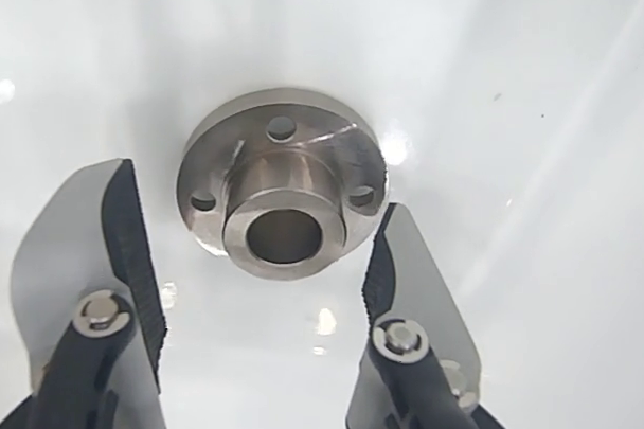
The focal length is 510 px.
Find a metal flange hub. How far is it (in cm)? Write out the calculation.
Position in the image: (280, 195)
Opposite edges: (240, 268), (327, 95)
Apparent size = √((327 - 240)² + (268 - 95)²) = 194 px
Actual size ≈ 4.9 cm
Depth = focal length · actual size / apparent size = 510 · 4.9 / 194 = 12.9 cm
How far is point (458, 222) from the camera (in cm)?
15.2
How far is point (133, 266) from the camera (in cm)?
10.9
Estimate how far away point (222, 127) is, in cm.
12.3
